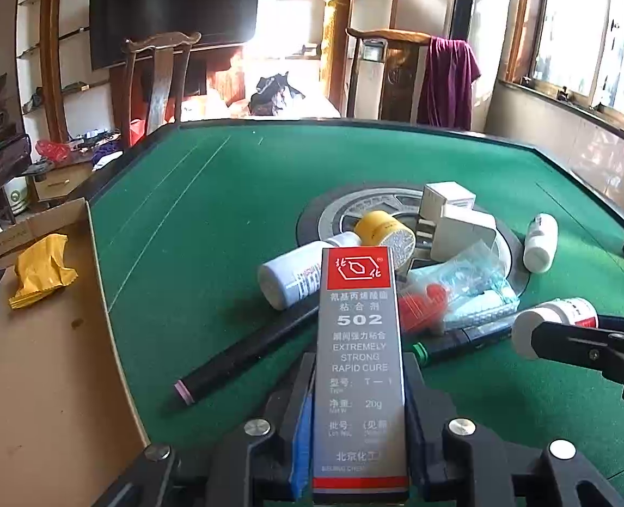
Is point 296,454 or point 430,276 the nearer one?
Point 296,454.
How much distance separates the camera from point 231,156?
0.482 m.
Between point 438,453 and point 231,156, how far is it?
0.484 m.
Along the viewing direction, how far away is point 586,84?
1.075 m.
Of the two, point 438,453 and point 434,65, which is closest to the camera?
Point 438,453.
